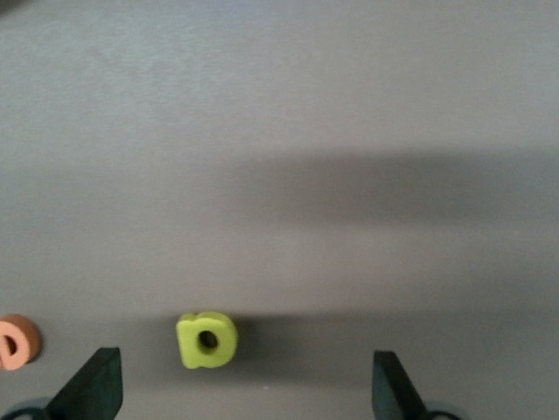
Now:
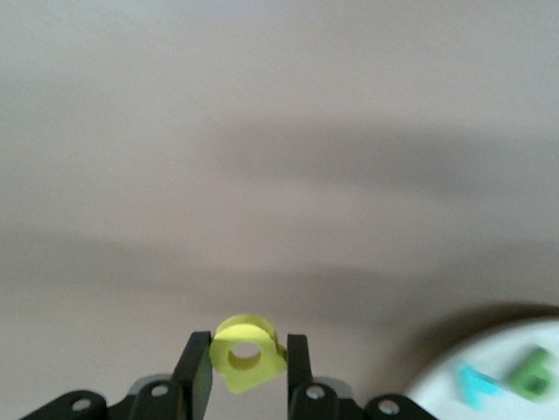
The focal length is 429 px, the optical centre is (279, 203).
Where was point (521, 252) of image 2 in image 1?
out of view
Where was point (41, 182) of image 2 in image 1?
[339, 243]
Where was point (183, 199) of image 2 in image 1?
[525, 241]
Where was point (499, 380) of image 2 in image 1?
out of view
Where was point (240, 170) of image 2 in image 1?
out of view
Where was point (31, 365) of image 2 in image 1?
out of view
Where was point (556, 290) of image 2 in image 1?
out of view
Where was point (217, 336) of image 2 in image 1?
moved
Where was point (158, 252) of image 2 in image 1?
[489, 315]
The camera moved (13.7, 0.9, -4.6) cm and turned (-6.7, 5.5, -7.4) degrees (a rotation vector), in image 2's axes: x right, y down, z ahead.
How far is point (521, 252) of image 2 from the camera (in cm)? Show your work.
In image 1: out of view, so can't triangulate
Depth ≈ 24.6 cm
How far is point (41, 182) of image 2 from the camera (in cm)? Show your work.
In image 1: (339, 243)
Lens distortion: small
Without the rotation = (339, 243) rotated by (6.7, -5.5, 7.4) degrees = (295, 197)
Parallax in x = 295 - 41 = 254 px
Pixels from centre = 295 - 279 = 16 px
Depth = (focal length * move right - pixels from centre * move ahead) / parallax = (429 * 13.7 - 16 * (-4.6)) / 254 = (5877.3 - (-73.6)) / 254 = 5950.9 / 254 = 23.4 cm
